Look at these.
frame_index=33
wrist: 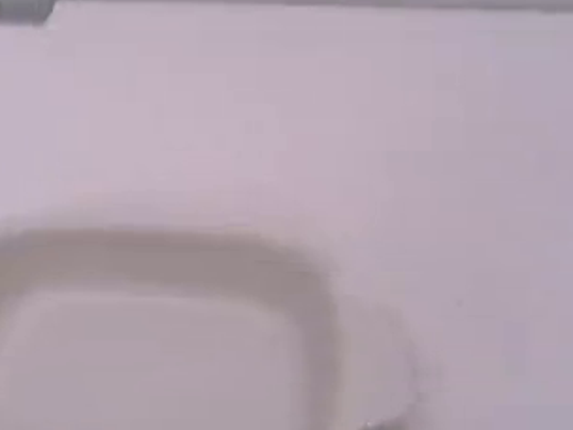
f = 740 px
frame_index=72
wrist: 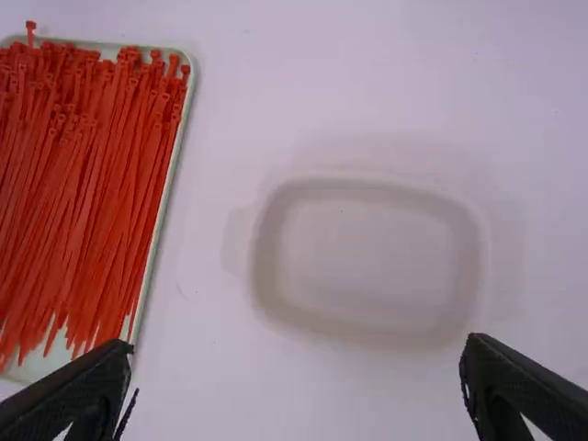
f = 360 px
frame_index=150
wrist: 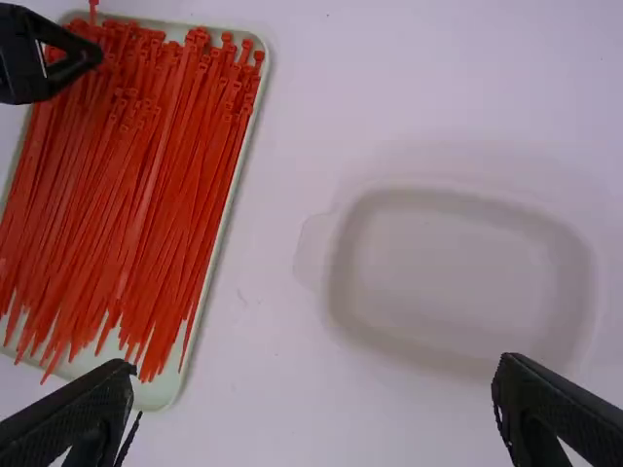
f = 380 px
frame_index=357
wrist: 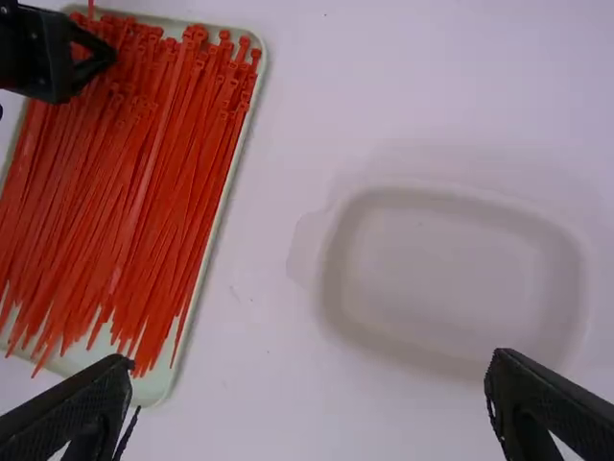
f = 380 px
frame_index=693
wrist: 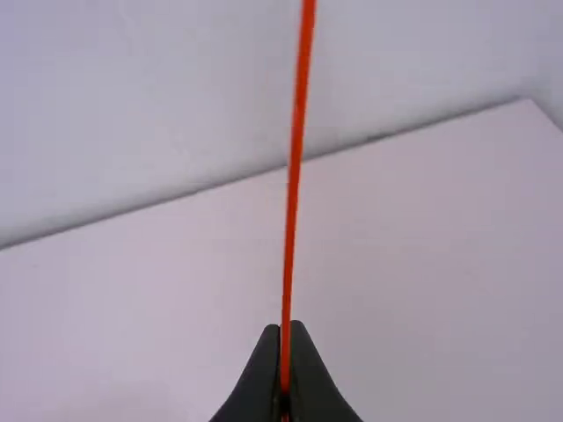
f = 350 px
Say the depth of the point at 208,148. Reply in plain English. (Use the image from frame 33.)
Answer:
Around 0.447 metres.
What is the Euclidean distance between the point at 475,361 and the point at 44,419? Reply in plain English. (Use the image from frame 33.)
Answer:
approx 0.202 metres
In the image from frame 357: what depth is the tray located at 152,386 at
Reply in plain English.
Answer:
It's about 0.356 metres away.
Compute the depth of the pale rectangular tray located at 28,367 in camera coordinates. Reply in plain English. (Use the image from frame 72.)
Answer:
That's 0.375 metres.
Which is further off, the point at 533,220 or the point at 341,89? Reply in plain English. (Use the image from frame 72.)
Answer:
The point at 341,89, it's more distant.
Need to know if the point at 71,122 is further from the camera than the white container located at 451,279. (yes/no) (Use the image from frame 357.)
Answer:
yes
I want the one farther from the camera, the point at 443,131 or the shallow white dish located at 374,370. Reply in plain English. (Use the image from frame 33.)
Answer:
The point at 443,131 is the farther one.
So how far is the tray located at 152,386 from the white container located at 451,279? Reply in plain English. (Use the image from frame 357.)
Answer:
It comes to 0.292 metres.
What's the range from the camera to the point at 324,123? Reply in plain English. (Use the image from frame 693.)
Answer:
It's roughly 0.422 metres from the lens.
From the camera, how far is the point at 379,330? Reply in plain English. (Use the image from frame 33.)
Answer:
Somewhere near 0.356 metres.
